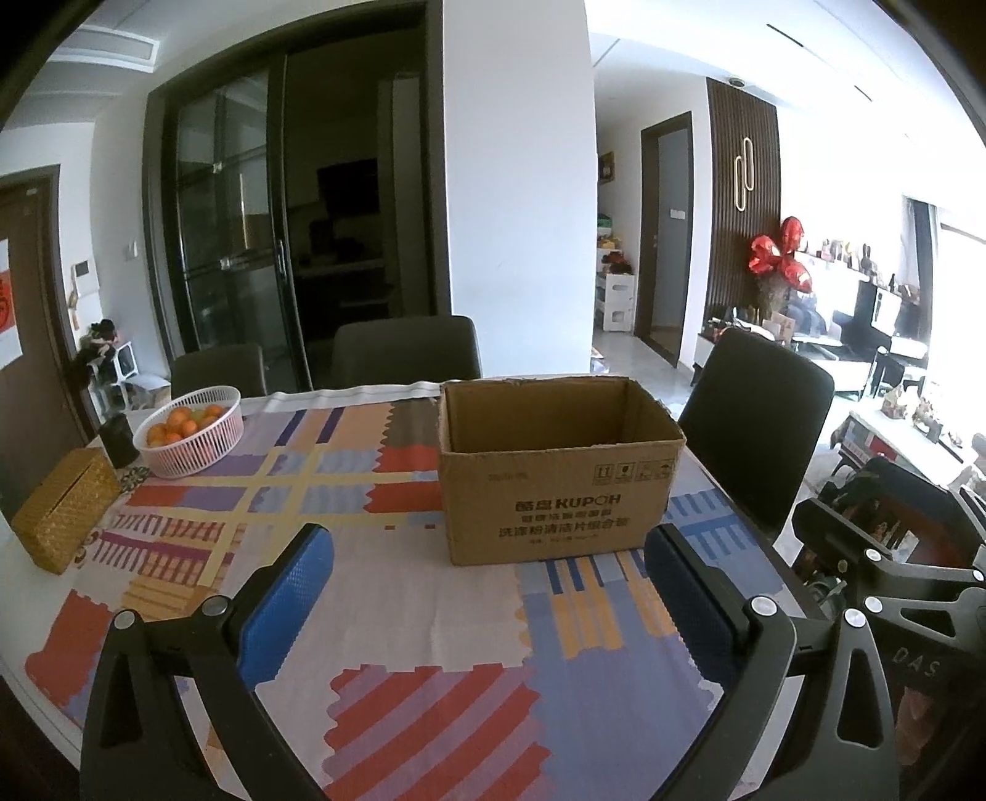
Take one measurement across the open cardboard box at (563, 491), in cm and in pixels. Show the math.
True span ≈ 20.8 cm
Edges: (558, 378), (566, 557)
Span in pixels = √((566 − 558)² + (557 − 378)²) = 179 px
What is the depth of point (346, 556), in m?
0.40
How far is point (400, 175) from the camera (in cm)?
136.5
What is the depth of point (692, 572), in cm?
8.0
